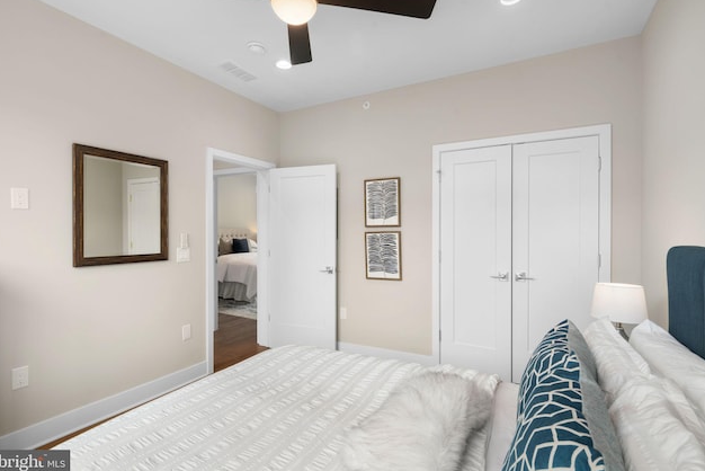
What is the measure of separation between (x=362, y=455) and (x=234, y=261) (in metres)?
5.83

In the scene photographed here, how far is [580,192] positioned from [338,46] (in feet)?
7.31

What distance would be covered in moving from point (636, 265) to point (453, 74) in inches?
85.4

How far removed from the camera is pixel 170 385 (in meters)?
3.00

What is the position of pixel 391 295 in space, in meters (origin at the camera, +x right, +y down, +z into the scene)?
(0.39, 0.61, 3.56)

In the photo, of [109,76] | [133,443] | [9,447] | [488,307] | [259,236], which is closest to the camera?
[133,443]

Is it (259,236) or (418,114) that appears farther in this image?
(259,236)

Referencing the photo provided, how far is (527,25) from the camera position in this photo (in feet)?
8.07

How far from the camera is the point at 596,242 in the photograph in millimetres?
2733

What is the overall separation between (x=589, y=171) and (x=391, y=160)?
1.69 metres

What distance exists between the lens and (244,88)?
3497mm

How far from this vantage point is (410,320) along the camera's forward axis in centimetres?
346

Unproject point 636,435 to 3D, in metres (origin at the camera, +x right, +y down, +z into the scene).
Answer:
(0.65, 0.46, 0.80)

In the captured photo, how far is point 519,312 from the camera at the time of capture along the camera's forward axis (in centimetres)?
299

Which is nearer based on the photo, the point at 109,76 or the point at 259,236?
the point at 109,76

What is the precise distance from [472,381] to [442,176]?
2.16 metres

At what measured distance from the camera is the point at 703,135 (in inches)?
60.1

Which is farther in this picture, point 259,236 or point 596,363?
point 259,236

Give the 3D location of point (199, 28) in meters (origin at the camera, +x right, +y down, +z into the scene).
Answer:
(-1.08, -1.47, 2.48)

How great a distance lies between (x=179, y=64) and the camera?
3017mm

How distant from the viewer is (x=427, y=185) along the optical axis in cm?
337

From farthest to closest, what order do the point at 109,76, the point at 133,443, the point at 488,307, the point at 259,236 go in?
the point at 259,236 > the point at 488,307 > the point at 109,76 > the point at 133,443

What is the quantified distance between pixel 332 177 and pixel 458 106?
1.41 metres
